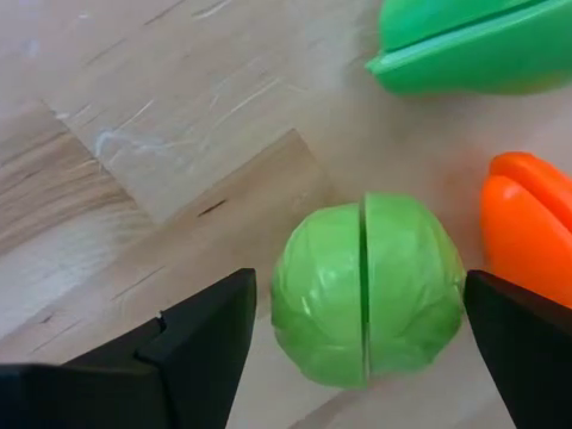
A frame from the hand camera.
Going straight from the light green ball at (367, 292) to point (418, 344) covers 1.8 centimeters.
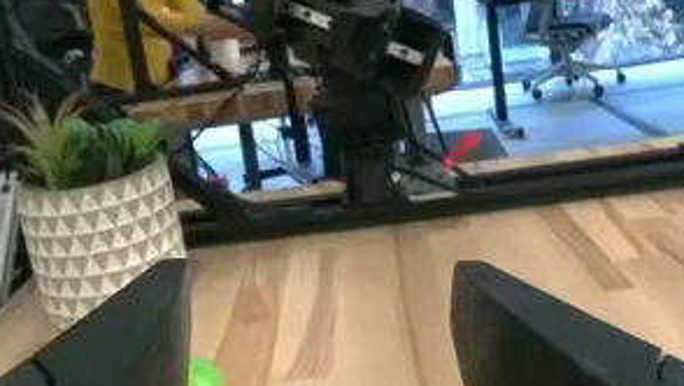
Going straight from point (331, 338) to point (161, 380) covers 48.8 centimeters.
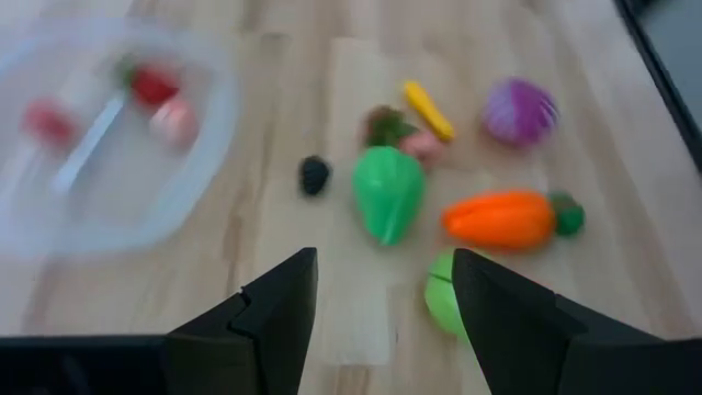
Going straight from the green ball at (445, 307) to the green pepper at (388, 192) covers 7.5 centimeters.
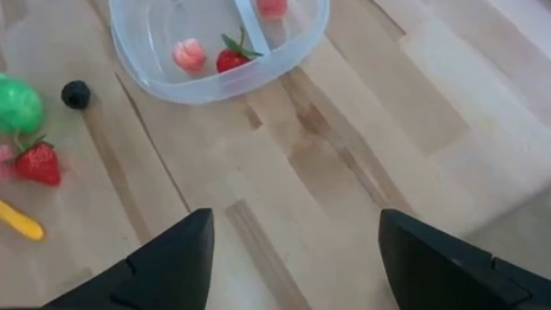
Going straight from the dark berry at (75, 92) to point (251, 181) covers 17.3 centimeters.
